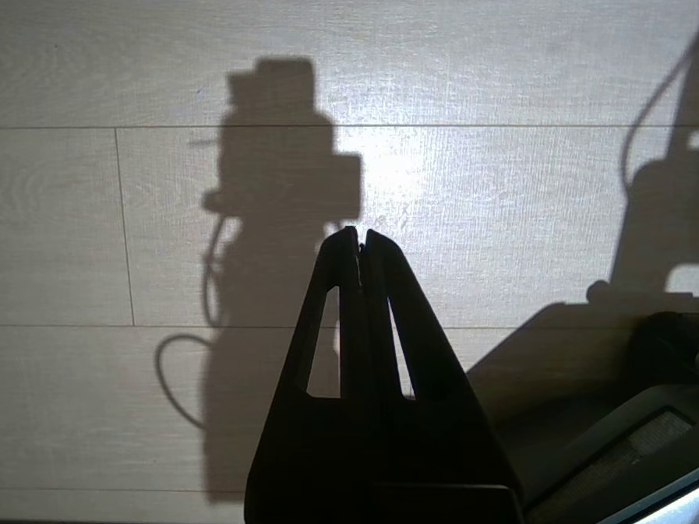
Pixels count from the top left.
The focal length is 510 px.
How far does the spot at column 166, row 29 lie from the point of view of this shot? 44.4 cm
Estimate depth: the spot at column 288, row 47. 45.4 cm
What's the camera depth reading for the spot at column 103, row 181? 47.2 cm
Give me the range from the camera to the spot at column 54, row 145. 46.3 cm
Work out how far the spot at column 297, row 116 is from the camera's viewpoint. 46.8 cm
Please tell me the depth of the spot at column 438, row 19 as seen from the camera. 45.4 cm
